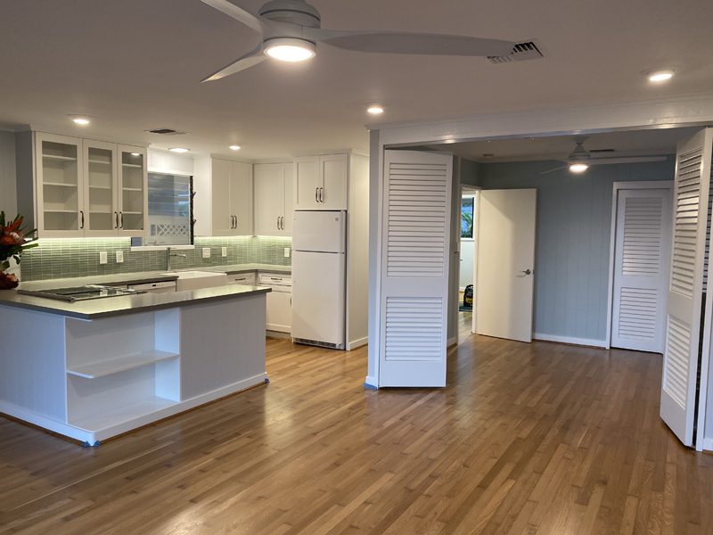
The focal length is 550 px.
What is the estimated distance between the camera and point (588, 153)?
5.60m

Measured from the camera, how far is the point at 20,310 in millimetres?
3971

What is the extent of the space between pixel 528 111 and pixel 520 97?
46 cm

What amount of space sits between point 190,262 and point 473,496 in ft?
16.4

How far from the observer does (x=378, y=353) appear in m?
4.95

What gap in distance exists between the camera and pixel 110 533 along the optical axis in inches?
102

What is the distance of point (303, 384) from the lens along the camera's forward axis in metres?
5.05

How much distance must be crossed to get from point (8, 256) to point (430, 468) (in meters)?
3.65

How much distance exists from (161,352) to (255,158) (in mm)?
3608

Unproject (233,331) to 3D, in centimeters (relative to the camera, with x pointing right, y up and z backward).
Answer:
(-105, -54, -471)

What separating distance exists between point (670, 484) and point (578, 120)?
2.46 metres

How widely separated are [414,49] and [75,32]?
161 centimetres

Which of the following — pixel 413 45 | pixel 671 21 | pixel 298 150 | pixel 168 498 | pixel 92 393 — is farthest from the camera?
pixel 298 150

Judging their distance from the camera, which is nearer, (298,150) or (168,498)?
(168,498)

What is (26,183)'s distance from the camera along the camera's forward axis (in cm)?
514

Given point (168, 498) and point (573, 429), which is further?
point (573, 429)

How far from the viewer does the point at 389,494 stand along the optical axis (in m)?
3.02

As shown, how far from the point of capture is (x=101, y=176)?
5.66 metres

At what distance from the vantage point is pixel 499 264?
7121 mm

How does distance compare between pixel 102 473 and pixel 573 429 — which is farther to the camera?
pixel 573 429

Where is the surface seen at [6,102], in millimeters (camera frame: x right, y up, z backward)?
(-2537, 1199, -3996)

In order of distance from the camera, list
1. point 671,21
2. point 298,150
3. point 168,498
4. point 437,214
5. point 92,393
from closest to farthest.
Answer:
point 671,21
point 168,498
point 92,393
point 437,214
point 298,150

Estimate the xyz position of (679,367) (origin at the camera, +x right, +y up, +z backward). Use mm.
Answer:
(2238, -695, -3816)
